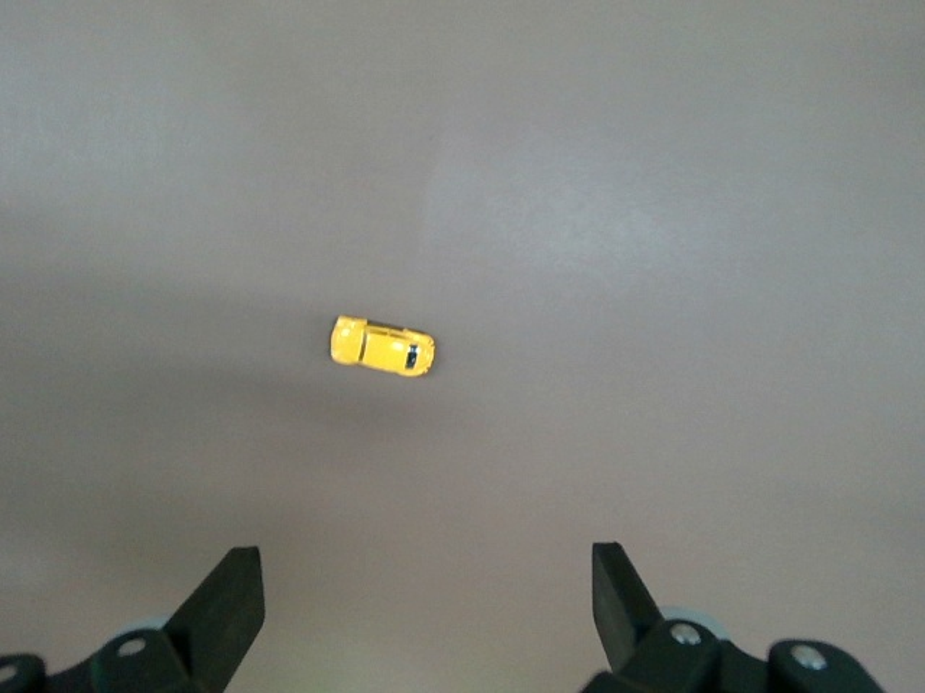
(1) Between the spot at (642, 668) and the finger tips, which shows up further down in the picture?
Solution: the spot at (642, 668)
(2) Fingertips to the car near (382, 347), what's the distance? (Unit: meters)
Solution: 0.395
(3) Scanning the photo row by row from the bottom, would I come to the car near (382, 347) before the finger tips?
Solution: no
